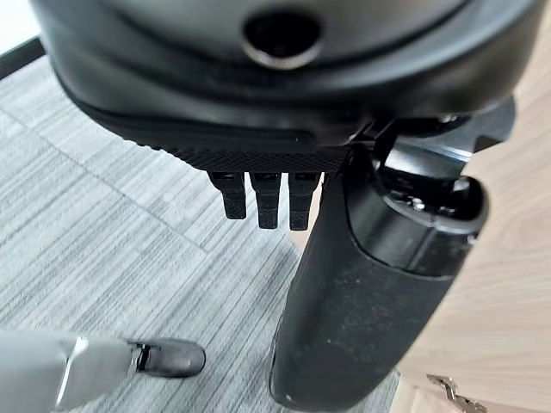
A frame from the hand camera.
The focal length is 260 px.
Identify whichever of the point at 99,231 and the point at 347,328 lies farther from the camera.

point at 99,231

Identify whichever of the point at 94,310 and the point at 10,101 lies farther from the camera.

point at 10,101

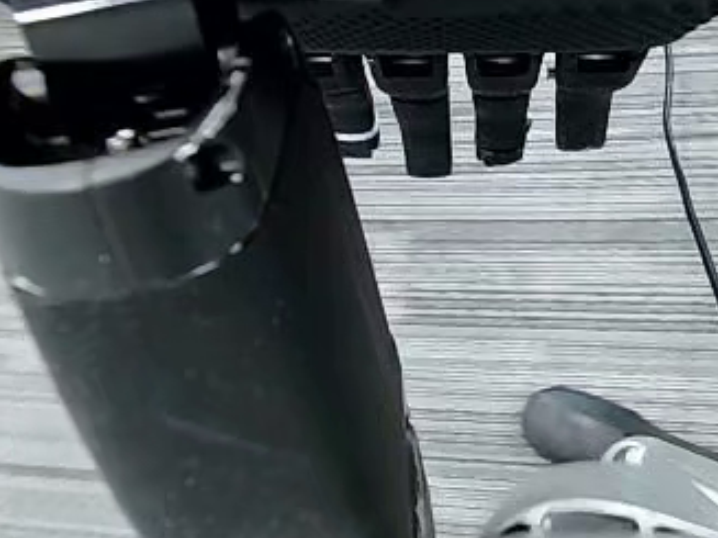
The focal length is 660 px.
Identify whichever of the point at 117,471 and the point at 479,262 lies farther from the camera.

point at 479,262

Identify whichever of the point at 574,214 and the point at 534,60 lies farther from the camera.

point at 574,214

